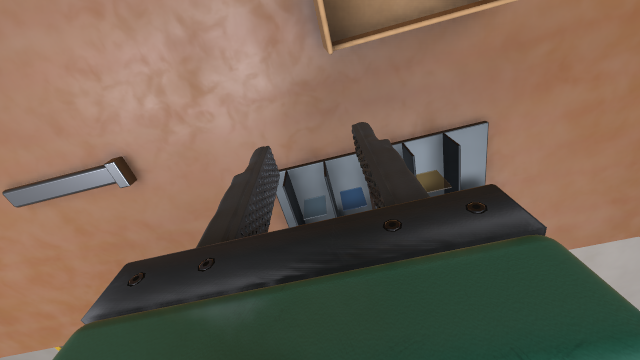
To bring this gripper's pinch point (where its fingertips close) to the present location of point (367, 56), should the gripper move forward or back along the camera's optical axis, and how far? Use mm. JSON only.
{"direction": "forward", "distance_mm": 110}

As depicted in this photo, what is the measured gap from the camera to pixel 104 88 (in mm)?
303

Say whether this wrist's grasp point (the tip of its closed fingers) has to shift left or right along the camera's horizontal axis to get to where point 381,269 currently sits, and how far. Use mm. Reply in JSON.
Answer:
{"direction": "right", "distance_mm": 17}

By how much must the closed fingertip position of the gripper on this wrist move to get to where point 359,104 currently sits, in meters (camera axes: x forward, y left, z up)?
(0.135, -0.051, 0.069)

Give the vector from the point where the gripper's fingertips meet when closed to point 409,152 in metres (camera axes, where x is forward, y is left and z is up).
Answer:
(0.124, -0.106, 0.012)

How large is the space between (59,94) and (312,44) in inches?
11.42

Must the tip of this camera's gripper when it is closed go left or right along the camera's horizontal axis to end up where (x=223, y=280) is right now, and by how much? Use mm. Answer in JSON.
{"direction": "left", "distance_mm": 20}

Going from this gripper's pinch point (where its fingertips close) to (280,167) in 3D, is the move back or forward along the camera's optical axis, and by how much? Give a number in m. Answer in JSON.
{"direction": "forward", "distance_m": 0.171}

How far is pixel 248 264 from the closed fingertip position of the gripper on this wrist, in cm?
12.4

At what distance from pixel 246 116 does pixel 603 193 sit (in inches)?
20.04

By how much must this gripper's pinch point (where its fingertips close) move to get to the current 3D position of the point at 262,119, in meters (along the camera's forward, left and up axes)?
(0.140, 0.065, 0.053)

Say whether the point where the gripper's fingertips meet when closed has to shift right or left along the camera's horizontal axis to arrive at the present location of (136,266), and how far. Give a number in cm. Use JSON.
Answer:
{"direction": "left", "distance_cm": 5.0}

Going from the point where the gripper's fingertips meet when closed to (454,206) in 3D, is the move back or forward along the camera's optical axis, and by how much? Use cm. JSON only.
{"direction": "back", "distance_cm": 11.6}

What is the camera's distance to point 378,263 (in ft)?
0.197

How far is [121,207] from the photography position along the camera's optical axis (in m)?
0.379

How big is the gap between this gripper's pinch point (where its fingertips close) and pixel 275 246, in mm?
118

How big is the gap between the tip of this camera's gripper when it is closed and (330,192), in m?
0.139

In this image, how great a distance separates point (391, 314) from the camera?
48 millimetres

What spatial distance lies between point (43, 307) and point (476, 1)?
2.562 ft

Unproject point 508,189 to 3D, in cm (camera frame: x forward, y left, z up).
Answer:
(38.2, -26.6, -1.3)
